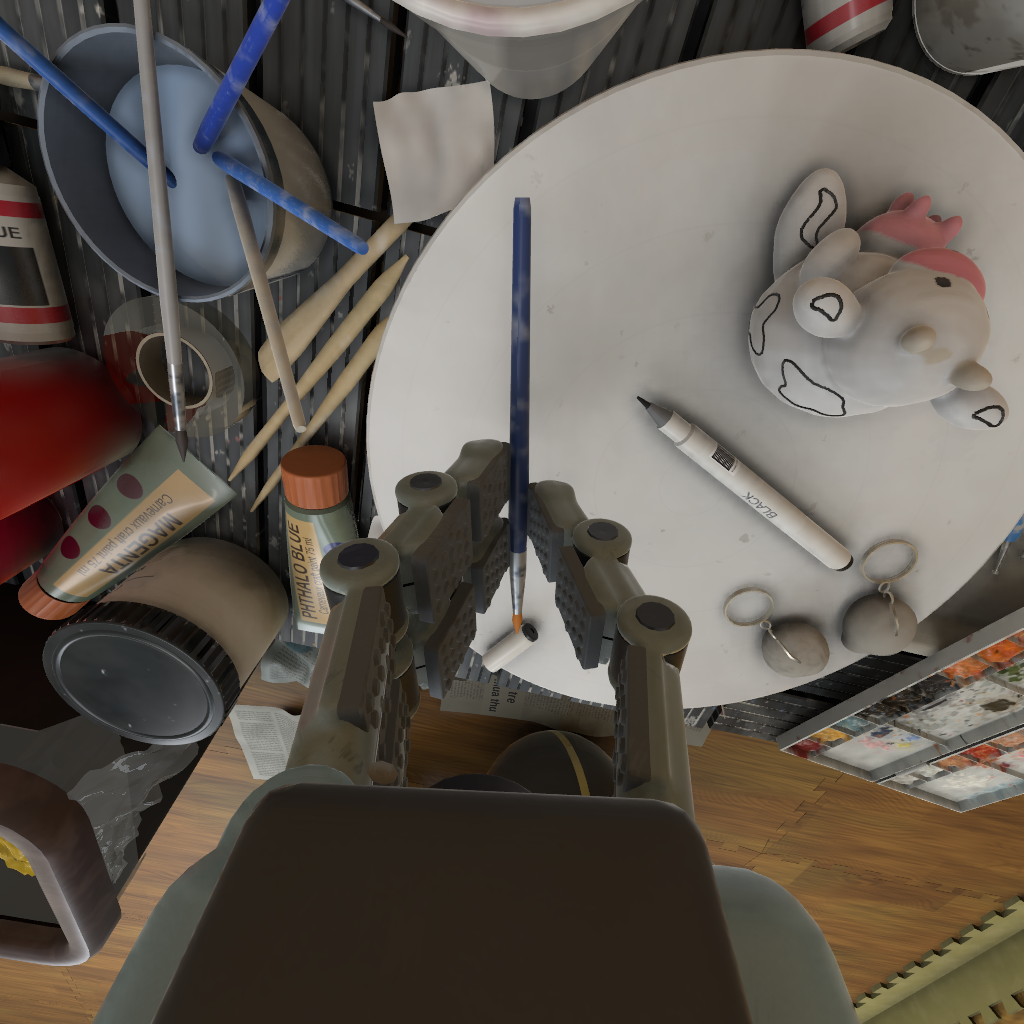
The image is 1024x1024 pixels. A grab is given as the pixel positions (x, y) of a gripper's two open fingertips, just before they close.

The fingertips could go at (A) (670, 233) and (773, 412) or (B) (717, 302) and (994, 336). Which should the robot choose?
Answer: B

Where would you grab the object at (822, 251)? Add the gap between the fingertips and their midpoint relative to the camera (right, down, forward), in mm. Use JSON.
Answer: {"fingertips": [[776, 433], [984, 175]], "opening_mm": 77, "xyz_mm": [103, -56, 141]}

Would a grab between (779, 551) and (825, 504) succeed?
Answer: Yes

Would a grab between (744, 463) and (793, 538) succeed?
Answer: No

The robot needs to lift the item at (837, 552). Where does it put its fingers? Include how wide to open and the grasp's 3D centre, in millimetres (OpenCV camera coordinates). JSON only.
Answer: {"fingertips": [[717, 510], [778, 454]], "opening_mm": 34, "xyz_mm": [102, -12, 212]}

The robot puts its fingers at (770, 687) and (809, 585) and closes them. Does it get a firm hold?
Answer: Yes

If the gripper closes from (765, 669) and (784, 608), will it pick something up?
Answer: Yes

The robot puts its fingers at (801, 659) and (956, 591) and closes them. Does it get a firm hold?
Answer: No

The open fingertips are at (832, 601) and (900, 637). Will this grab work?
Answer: Yes

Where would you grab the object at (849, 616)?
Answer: [[877, 667], [889, 546]]

